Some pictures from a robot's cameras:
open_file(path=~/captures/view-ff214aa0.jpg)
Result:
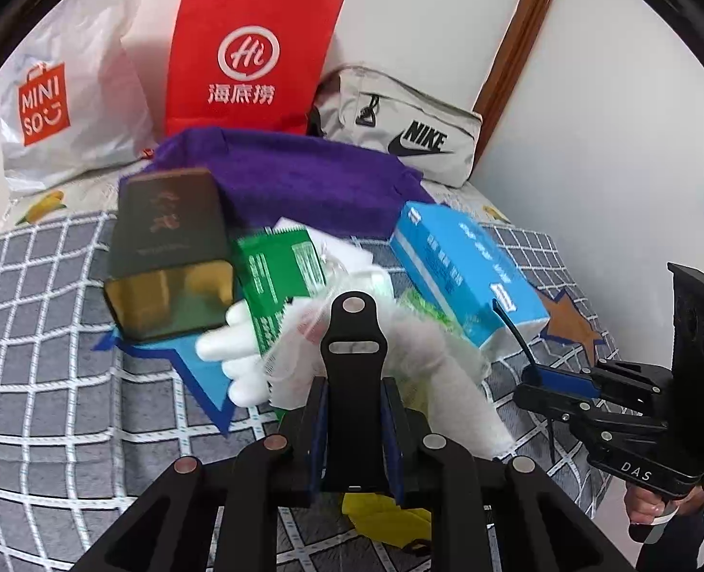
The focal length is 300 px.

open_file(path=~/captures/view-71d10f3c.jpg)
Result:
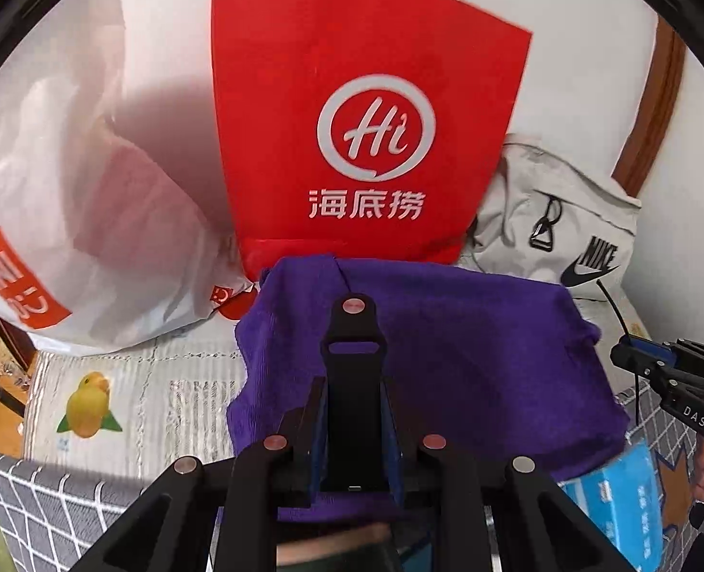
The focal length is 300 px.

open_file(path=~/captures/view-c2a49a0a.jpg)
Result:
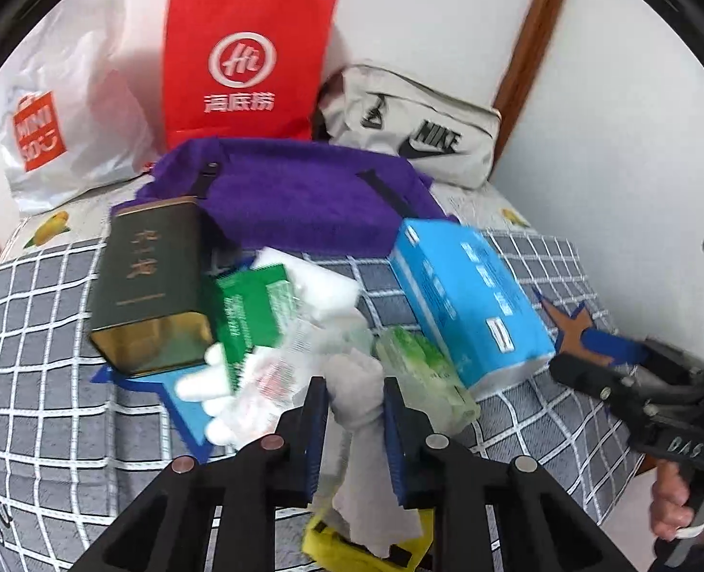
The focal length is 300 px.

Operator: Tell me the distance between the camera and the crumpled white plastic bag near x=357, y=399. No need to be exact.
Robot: about 105mm
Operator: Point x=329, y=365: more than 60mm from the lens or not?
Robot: yes
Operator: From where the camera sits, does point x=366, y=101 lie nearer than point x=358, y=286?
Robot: no
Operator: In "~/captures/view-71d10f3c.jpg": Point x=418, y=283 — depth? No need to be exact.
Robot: about 281mm
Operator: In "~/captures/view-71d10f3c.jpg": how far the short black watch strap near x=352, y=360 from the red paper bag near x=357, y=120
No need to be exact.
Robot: about 159mm
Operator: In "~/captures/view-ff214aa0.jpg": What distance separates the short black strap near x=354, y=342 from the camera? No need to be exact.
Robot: about 128mm
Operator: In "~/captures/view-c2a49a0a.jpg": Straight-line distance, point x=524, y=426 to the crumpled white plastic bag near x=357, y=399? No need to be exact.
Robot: about 187mm
